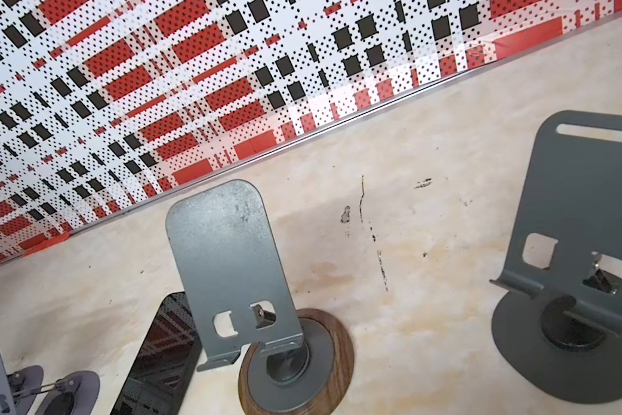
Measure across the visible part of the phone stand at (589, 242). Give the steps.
Actual size ≈ 13.7 cm
Endpoints: (570, 401), (606, 114)
Apparent size = √((606 − 570)² + (401 − 114)²) = 289 px
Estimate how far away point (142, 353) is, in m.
0.380
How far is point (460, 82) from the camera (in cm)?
44.4
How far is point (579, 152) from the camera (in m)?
0.175
